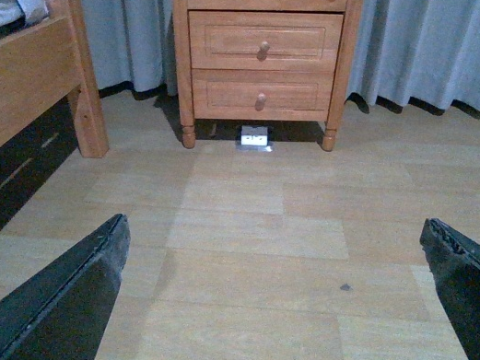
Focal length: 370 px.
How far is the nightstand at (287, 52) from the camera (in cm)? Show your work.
True span ~ 43.7 cm
Endpoints: (176, 50), (352, 54)
Span in pixels = sqrt((352 - 176)**2 + (54 - 50)**2) = 176 px
Depth = focal length * true span / span in pixels = 370 * 43.7 / 176 = 91.9 cm
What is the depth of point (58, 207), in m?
0.885
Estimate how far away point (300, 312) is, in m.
0.649
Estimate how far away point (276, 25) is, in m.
0.893
